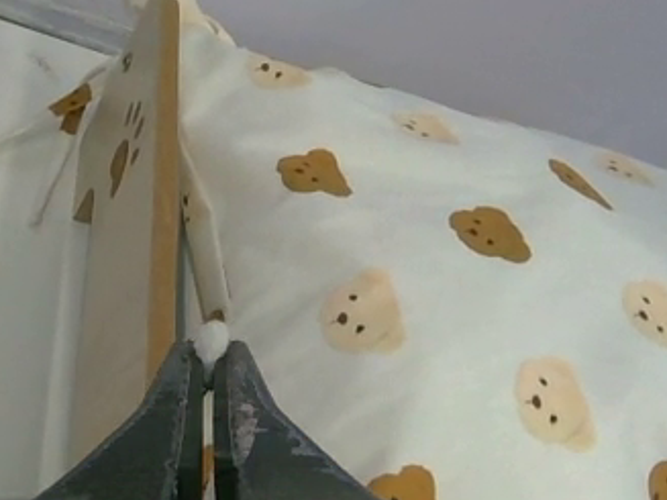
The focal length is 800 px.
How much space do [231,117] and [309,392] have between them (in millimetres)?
159

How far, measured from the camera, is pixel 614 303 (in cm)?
36.2

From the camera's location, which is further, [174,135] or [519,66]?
[519,66]

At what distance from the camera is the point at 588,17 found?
0.682 meters

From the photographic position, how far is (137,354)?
310 mm

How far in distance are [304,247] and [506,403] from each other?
0.103 metres

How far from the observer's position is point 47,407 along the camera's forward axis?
42.3cm

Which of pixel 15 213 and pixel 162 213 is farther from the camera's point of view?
pixel 15 213

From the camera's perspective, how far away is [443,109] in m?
0.445

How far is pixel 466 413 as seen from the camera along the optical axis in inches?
11.68

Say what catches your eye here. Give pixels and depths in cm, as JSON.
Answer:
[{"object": "footboard", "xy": [139, 237], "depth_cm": 35.2}, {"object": "quilt", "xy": [476, 298], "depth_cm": 32.6}]

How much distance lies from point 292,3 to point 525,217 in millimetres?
328

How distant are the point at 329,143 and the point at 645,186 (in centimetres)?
19.8

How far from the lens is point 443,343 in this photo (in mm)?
310

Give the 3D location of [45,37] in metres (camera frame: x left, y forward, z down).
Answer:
(0.218, 0.582, -0.162)

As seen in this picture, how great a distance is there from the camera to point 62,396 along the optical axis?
0.432m

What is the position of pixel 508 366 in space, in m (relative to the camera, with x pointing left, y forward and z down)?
(-0.065, 0.311, 0.044)
